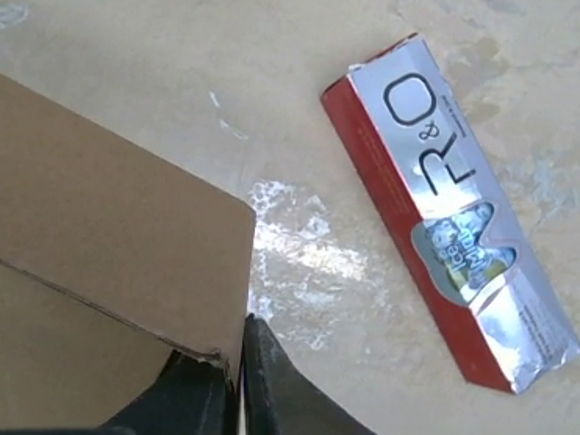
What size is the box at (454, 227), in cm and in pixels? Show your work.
True size ≈ 18.2 cm
Edge pixels: (369, 61), (533, 379)
Size in pixels = √((533 - 369)² + (379 - 61)²) = 358 px
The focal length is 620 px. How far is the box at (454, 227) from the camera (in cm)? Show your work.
Distance from the camera = focal length · true size / size in pixels = 620 · 18.2 / 358 = 31.5 cm
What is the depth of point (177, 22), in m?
0.33
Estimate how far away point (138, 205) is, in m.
0.12
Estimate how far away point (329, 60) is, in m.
0.34
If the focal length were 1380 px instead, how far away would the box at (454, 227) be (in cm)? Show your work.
Distance from the camera = focal length · true size / size in pixels = 1380 · 18.2 / 358 = 70.2 cm
